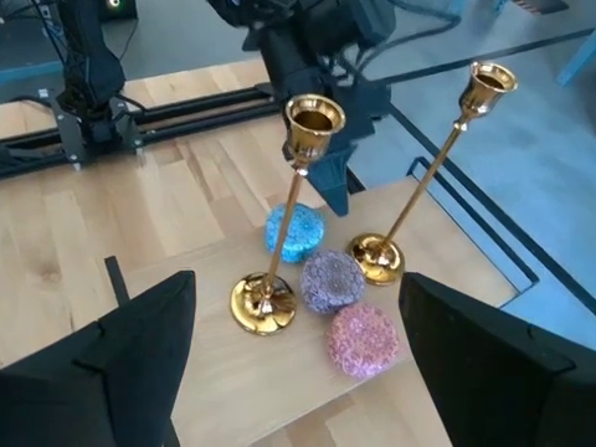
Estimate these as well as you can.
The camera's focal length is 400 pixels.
Is the point at (555, 83) set back farther from the camera than the point at (414, 150)?
=> Yes
Is the point at (564, 142) set back farther from the camera than the point at (592, 399)?
=> Yes
Is the point at (291, 121) set back farther from the camera than the point at (286, 209)?
=> No
